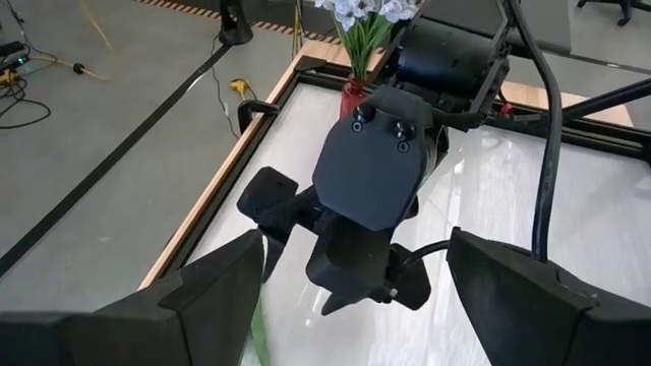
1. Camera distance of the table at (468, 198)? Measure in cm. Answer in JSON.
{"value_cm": 55.9}
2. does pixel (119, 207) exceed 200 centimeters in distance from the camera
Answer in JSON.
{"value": false}
